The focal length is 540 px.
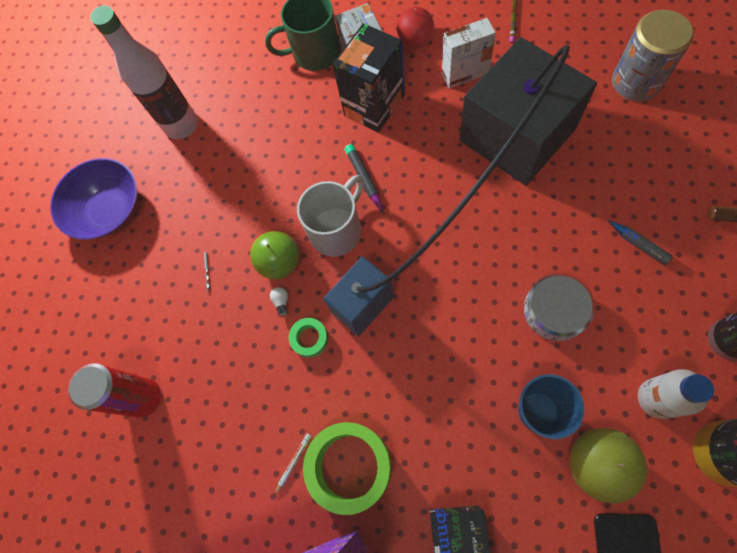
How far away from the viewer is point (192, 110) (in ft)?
2.857

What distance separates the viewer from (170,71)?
0.928m

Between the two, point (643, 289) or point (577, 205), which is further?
point (577, 205)

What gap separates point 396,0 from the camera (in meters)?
0.931

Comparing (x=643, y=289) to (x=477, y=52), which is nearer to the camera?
(x=643, y=289)

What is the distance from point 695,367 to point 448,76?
540 millimetres

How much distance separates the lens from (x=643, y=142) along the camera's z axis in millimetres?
804

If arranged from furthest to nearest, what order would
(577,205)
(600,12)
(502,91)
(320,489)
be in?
(600,12), (577,205), (502,91), (320,489)

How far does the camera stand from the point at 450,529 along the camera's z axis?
59.5 cm

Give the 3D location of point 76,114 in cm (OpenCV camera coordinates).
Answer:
(-49.3, -27.3, 91.8)

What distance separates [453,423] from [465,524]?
0.446ft

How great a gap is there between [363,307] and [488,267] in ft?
0.662

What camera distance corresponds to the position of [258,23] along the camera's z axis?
943 mm

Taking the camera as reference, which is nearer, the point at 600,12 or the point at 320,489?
the point at 320,489

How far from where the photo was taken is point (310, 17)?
0.893 metres

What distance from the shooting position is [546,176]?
801mm

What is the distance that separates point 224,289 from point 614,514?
1.923 feet

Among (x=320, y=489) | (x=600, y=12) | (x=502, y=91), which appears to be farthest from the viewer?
(x=600, y=12)

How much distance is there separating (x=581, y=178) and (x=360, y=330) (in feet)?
1.289

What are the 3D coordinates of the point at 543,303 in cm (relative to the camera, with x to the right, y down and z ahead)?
(22.7, 3.5, 70.7)

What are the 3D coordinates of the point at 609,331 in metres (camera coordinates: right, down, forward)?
(0.320, 0.073, 0.722)

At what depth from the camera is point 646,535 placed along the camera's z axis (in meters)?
0.636

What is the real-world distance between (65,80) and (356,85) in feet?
1.779
